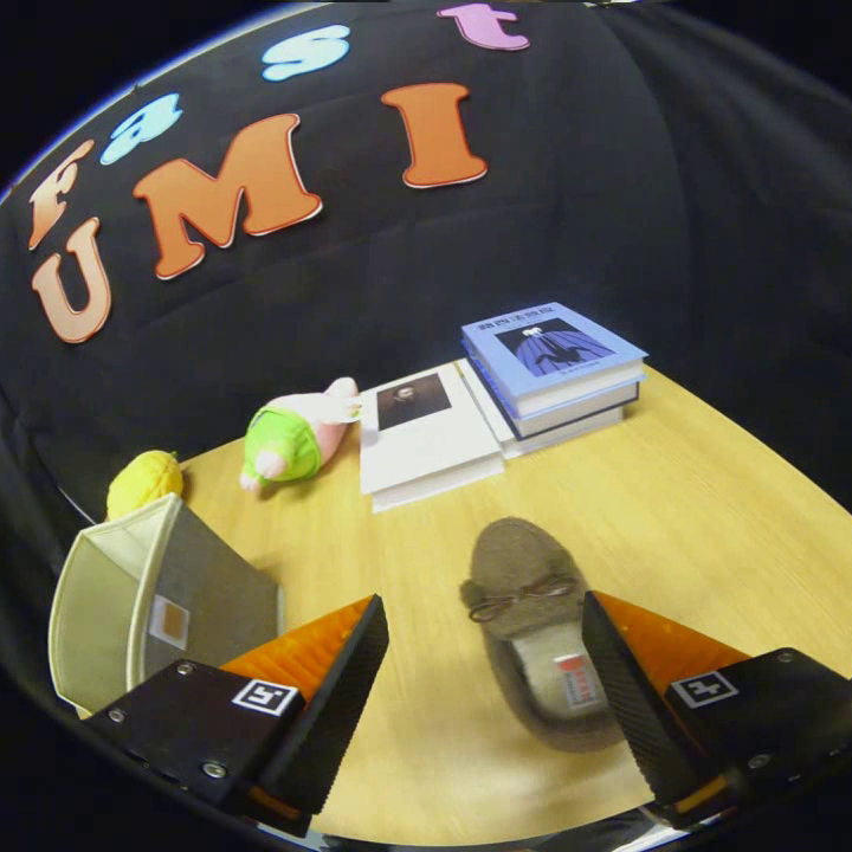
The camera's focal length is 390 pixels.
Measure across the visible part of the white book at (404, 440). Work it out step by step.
True size ≈ 16.2 cm
Opposite edges: (361, 455), (482, 415)
Size in pixels = √((482 − 361)² + (455 − 415)²) = 127 px
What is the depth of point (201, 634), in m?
0.195
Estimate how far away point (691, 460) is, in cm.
37.5
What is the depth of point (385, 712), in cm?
22.4
